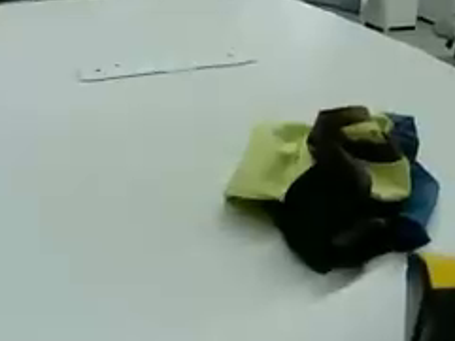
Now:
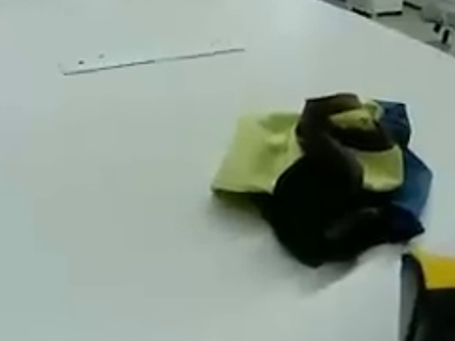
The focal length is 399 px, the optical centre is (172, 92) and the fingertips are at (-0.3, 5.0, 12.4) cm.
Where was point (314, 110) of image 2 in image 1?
[326, 121]
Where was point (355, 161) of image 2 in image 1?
[365, 171]
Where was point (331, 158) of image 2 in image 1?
[341, 168]
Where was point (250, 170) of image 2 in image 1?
[261, 178]
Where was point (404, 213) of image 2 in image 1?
[411, 224]
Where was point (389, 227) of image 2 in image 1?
[396, 236]
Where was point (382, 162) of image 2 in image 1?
[390, 173]
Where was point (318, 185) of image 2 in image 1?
[327, 194]
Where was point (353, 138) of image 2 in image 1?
[364, 150]
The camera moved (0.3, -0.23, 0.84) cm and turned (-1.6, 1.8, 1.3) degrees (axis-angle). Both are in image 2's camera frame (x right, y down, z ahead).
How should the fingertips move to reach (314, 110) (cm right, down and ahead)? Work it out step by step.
In image 1: (326, 121)
Lens distortion: small
Corrected for the turn = (326, 121) rotated by (1.6, -1.8, -1.3) degrees = (312, 106)
Disparity in y = 106 - 110 = -4 px, too small to triangulate
Depth by eye: about 31.1 cm
Right of the camera: about 11.6 cm
Down from the camera: about 1.5 cm
Offset = (right, down, depth) - fingertips = (11.6, 1.5, 31.1) - (-0.3, 5.0, 12.4) = (11.9, -3.5, 18.7) cm
Would the fingertips close on that exact spot? no
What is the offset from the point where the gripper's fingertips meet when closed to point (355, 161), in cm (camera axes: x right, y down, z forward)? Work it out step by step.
In image 1: (365, 171)
Lens distortion: too large to triangulate
Depth by eye: about 27.1 cm
Right of the camera: about 13.6 cm
Down from the camera: about 5.1 cm
Offset = (right, down, depth) - fingertips = (13.6, 5.1, 27.1) - (-0.3, 5.0, 12.4) = (13.9, 0.1, 14.7) cm
Would the fingertips close on that exact spot? no
